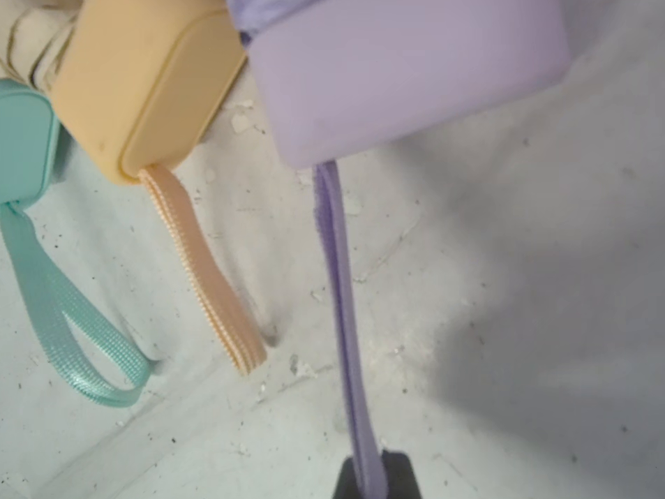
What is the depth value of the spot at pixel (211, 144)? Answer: Somewhere near 133 mm.
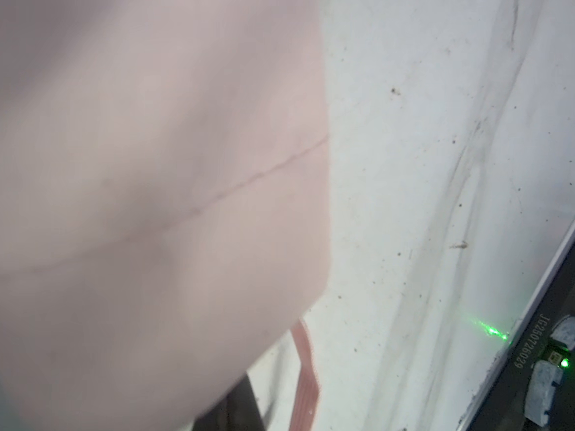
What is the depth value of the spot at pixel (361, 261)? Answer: Somewhere near 123 mm.
